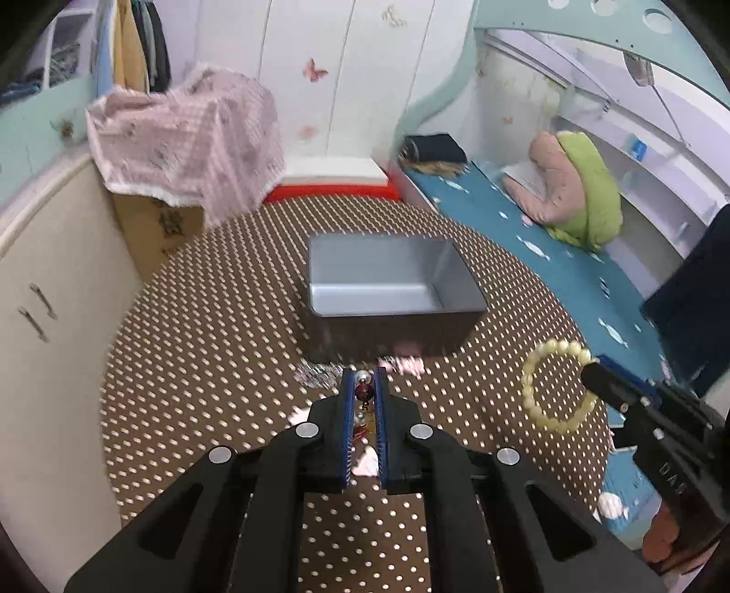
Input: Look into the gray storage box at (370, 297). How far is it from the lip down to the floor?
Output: Roughly 0.065 meters
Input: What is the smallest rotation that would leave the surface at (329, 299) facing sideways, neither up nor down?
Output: Roughly 89°
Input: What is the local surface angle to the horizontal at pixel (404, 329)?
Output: Roughly 89°
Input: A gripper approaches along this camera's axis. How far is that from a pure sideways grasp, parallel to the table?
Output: Roughly 46°
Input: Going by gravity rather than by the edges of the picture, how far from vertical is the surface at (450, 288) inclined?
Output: Roughly 1°
